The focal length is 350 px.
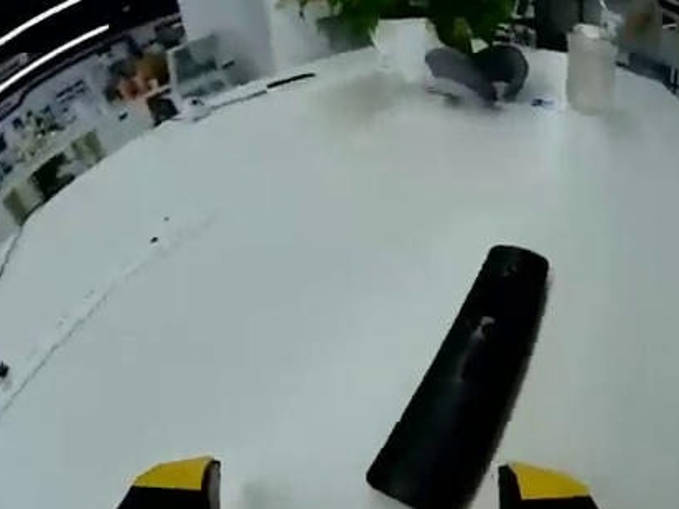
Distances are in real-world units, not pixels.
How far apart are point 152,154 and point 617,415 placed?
690 millimetres

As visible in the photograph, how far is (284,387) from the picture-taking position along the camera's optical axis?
16.3cm

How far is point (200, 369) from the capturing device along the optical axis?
17.9cm

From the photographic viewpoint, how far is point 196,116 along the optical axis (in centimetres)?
65.0

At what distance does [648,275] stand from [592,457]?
0.467ft

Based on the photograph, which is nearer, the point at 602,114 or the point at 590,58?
the point at 590,58

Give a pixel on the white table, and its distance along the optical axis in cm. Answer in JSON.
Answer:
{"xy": [231, 298], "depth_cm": 21.9}

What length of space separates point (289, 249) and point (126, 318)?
0.448ft

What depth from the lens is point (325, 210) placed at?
10.98 inches

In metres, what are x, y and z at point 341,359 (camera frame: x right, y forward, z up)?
(0.001, 0.170, -0.053)

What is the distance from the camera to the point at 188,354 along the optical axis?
0.621 feet

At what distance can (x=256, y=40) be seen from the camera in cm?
215.9

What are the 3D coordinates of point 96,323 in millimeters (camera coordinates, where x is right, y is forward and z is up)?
(-198, 228, -49)

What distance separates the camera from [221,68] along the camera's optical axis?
2310 millimetres

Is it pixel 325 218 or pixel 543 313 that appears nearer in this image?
pixel 543 313

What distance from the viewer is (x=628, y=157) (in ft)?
0.961

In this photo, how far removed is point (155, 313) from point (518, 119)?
455 mm

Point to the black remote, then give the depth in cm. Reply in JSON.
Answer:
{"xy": [465, 381], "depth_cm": 13.4}

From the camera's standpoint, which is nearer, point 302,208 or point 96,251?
point 302,208
